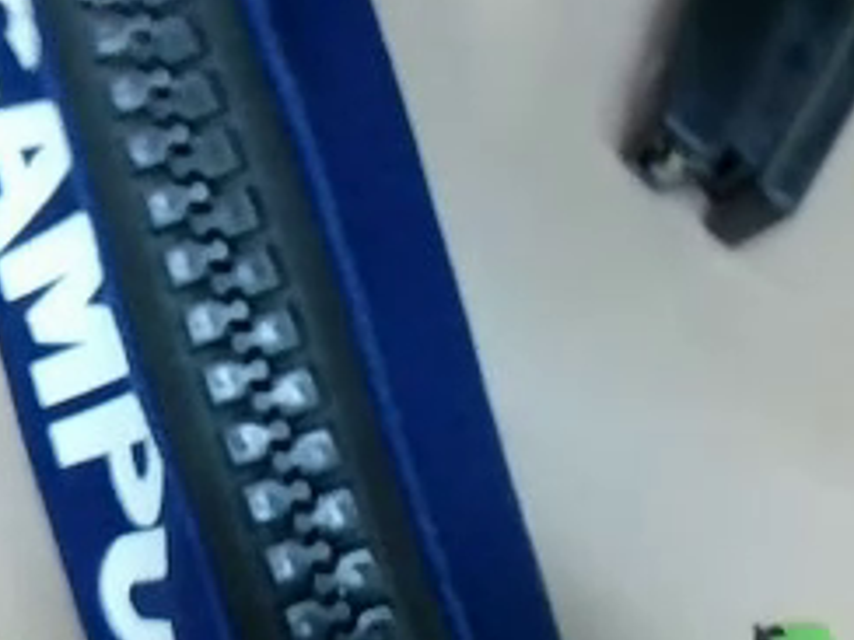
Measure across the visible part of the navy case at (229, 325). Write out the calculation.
Actual span ~ 8.3 cm
Endpoints: (10, 378), (452, 272)
Span in pixels = sqrt((452 - 10)**2 + (378 - 272)**2) = 455 px
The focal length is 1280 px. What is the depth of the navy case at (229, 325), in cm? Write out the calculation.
Distance = focal length * actual span / span in pixels = 1280 * 8.3 / 455 = 23.3 cm
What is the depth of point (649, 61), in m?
0.259
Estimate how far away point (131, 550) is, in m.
0.218
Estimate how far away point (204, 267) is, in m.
0.157
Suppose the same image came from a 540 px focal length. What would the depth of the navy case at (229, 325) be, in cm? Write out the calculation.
Distance = focal length * actual span / span in pixels = 540 * 8.3 / 455 = 9.9 cm
